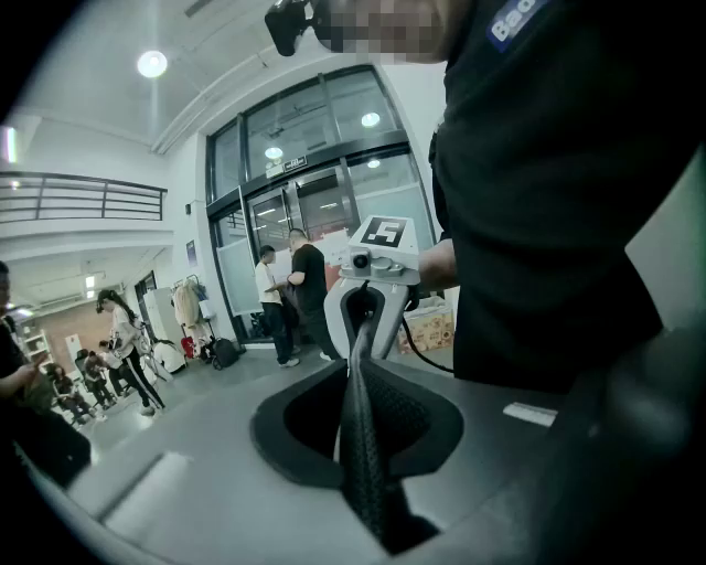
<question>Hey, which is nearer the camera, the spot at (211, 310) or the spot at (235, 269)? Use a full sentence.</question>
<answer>Measured from the camera, the closer of the spot at (211, 310) and the spot at (235, 269) is the spot at (211, 310).</answer>
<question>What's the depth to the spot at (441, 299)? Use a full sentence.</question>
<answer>From the lens, the spot at (441, 299) is about 5.7 feet away.</answer>
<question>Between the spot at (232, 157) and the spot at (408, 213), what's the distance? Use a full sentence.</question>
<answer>The segment joining the spot at (232, 157) and the spot at (408, 213) has a length of 10.4 feet.</answer>
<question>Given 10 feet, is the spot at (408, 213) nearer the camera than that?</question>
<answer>yes</answer>
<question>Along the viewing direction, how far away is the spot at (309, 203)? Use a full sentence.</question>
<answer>The spot at (309, 203) is at a depth of 6.8 feet.</answer>
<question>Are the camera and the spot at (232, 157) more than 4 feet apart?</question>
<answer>yes</answer>
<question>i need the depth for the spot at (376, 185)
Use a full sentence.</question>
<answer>The image puts the spot at (376, 185) at a depth of 6.3 feet.</answer>
